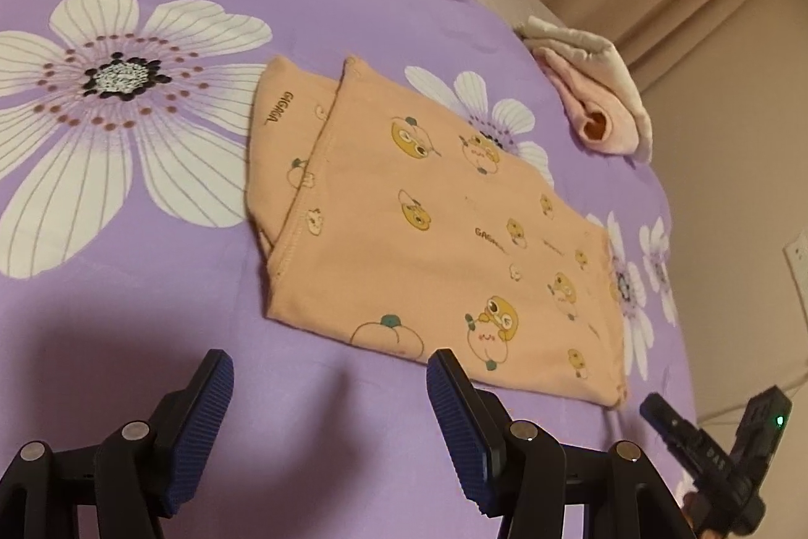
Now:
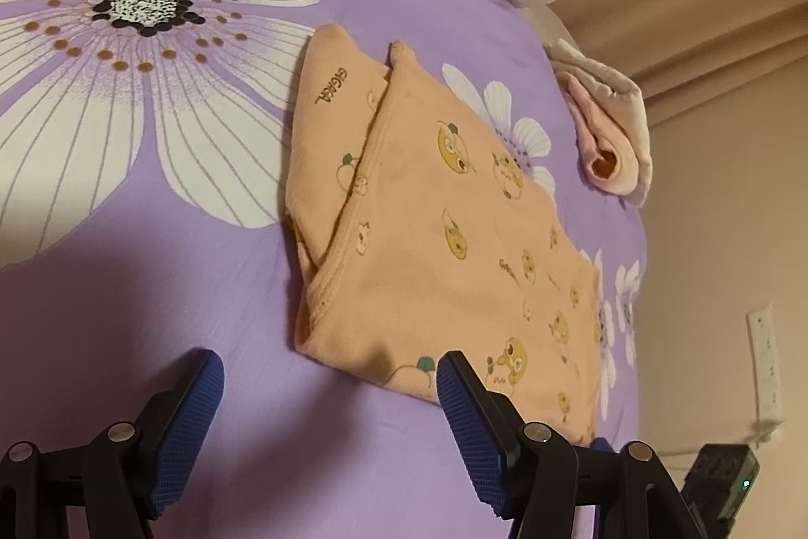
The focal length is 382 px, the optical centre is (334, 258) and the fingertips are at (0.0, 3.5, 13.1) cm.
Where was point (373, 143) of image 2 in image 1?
[320, 146]
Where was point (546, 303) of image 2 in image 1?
[542, 265]
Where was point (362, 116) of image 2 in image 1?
[312, 126]
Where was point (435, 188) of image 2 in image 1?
[390, 174]
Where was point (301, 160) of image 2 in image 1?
[256, 170]
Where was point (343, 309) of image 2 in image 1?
[298, 278]
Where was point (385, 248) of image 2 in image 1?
[339, 228]
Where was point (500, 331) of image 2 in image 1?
[480, 291]
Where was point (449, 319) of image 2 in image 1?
[414, 283]
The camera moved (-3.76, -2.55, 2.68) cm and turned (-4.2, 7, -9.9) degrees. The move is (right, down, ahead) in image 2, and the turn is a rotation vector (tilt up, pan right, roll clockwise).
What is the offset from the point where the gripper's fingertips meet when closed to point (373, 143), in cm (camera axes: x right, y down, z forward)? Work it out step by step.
Match in image 1: (320, 146)
Lens distortion: small
Without the rotation = (320, 146) rotated by (4.2, -7, 9.9) degrees = (295, 109)
Disparity in x = 295 - 373 = -78 px
Pixels from centre = 295 - 334 = -39 px
Depth = (focal length * move right - pixels from centre * move ahead) / disparity = (382 * (-3.76) - (-39) * 2.68) / (-78) = (-1436.32 - (-104.52)) / (-78) = -1331.8 / (-78) = 17.1 cm
Right of the camera ≈ 1.8 cm
Down from the camera ≈ -5.4 cm
Offset = (right, down, depth) - fingertips = (1.8, -5.4, 17.1) - (0.0, 3.5, 13.1) = (1.8, -8.9, 4.0) cm
If I closed now, would that point be between the fingertips? no
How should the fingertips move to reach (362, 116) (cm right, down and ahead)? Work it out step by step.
Match in image 1: (312, 126)
Lens distortion: small
Without the rotation = (312, 126) rotated by (4.2, -7, 9.9) degrees = (290, 86)
Disparity in x = 290 - 362 = -72 px
Pixels from centre = 290 - 334 = -44 px
Depth = (focal length * move right - pixels from centre * move ahead) / disparity = (382 * (-3.76) - (-44) * 2.68) / (-72) = (-1436.32 - (-117.92)) / (-72) = -1318.4 / (-72) = 18.3 cm
Right of the camera ≈ 1.4 cm
Down from the camera ≈ -7.2 cm
Offset = (right, down, depth) - fingertips = (1.4, -7.2, 18.3) - (0.0, 3.5, 13.1) = (1.4, -10.7, 5.2) cm
If I closed now, would that point be between the fingertips? no
